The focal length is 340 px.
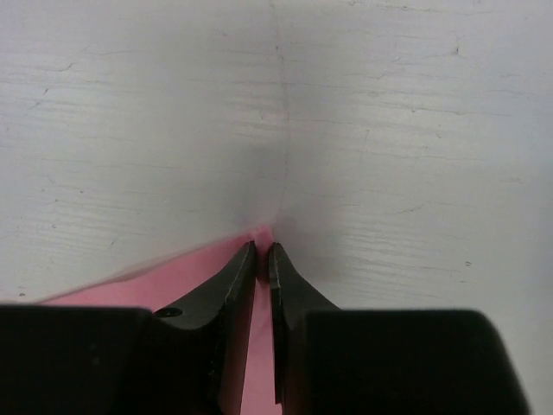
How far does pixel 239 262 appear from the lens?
119 millimetres

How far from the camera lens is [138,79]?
0.132 metres

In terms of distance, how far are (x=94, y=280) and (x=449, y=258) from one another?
163 millimetres

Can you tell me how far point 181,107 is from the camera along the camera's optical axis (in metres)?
0.134

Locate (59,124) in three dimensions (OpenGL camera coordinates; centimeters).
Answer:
(-9.1, 3.7, -14.0)

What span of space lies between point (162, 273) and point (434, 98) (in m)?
0.136

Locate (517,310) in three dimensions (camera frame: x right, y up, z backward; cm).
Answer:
(10.6, -4.3, -14.8)

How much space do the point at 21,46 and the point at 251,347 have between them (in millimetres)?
162

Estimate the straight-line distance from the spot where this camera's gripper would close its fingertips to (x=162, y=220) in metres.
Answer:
0.046

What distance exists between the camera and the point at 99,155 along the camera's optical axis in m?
0.143

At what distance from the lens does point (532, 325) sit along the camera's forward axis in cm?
14.9

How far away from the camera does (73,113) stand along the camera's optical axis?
0.138 m

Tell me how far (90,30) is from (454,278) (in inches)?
7.03

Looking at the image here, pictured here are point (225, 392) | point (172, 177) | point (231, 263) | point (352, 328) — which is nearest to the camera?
point (352, 328)

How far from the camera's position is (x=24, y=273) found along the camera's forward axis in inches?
6.48

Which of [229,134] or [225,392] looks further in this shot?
[229,134]

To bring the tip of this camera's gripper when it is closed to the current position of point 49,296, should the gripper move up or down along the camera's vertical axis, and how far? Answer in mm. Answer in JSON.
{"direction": "down", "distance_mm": 26}

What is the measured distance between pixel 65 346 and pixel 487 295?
163mm

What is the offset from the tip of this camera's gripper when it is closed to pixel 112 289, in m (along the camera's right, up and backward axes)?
(-0.073, -0.020, -0.013)

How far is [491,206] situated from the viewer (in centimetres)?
13.5

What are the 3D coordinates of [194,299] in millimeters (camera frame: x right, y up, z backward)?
(-21, -22, -85)

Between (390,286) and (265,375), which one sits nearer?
(390,286)

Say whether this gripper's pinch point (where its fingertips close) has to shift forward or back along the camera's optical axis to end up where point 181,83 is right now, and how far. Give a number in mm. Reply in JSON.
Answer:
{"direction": "back", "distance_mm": 19}

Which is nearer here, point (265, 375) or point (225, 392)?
point (225, 392)

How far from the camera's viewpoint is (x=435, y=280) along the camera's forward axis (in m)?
0.147

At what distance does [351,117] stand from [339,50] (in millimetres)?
24

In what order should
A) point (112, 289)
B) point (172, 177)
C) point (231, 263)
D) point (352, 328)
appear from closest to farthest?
point (352, 328) → point (231, 263) → point (172, 177) → point (112, 289)
